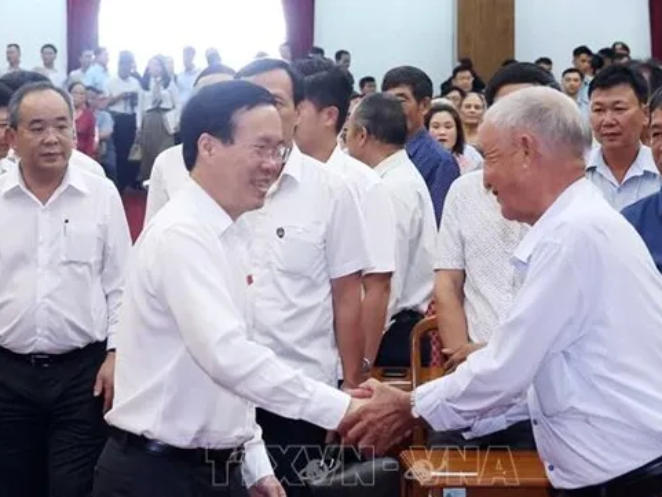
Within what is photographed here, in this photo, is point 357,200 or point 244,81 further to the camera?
point 357,200

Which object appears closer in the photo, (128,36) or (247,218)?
(247,218)

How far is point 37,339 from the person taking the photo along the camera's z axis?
3.68m

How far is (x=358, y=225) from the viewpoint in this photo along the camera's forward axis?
11.5 feet

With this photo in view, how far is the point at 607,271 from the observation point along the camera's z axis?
2379mm

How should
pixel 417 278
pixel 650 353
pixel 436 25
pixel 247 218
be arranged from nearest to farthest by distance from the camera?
1. pixel 650 353
2. pixel 247 218
3. pixel 417 278
4. pixel 436 25

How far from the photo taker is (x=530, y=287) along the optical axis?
2.42 m

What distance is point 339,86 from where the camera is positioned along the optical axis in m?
4.00

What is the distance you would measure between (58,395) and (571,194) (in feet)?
5.91

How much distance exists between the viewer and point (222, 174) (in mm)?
2583

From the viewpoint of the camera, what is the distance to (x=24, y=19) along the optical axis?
49.4 feet

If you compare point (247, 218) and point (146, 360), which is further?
point (247, 218)

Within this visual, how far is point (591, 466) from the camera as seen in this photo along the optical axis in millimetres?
2419

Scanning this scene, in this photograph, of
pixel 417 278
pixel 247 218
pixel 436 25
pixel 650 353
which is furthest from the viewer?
pixel 436 25

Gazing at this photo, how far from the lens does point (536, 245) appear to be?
2.45 metres

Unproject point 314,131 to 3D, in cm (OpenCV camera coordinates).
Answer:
(-5, -39, 411)

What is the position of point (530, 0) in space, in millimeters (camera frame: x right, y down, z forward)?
(2358, -2928, 14615)

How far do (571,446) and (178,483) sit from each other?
0.78 meters

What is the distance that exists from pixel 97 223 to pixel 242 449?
4.45ft

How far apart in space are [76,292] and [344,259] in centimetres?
85

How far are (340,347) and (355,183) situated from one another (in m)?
0.52

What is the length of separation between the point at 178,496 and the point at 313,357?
1.00 meters

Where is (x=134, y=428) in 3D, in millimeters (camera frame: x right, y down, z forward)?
(-389, 357, 2466)
